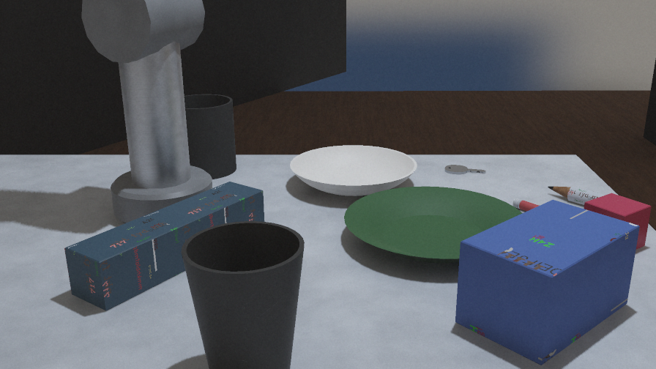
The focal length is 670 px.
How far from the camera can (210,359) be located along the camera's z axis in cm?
42.0

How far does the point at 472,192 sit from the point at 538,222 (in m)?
0.187

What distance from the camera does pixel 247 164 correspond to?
33.20 inches

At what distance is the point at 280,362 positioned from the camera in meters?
0.421

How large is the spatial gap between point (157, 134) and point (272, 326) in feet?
1.005

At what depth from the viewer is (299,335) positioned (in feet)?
1.573

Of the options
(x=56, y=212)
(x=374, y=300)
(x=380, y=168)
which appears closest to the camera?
(x=374, y=300)

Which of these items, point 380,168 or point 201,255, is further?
point 380,168

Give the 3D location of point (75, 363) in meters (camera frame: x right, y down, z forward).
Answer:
(-0.169, 0.120, 0.450)

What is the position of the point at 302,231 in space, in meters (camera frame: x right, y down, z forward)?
(-0.025, 0.046, 0.649)

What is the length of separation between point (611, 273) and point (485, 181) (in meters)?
0.305

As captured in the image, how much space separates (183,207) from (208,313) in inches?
8.46

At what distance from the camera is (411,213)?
0.675 m

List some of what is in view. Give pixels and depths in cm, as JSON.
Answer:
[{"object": "cup", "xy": [245, 300], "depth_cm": 38.7}, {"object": "box", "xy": [153, 244], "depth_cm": 53.8}, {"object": "key", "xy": [461, 170], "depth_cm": 80.6}, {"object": "bowl", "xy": [353, 169], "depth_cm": 80.6}]

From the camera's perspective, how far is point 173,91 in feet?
2.110

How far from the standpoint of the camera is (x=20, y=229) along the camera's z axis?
0.660m

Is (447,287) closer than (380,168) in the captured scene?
Yes

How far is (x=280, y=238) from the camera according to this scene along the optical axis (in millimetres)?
440
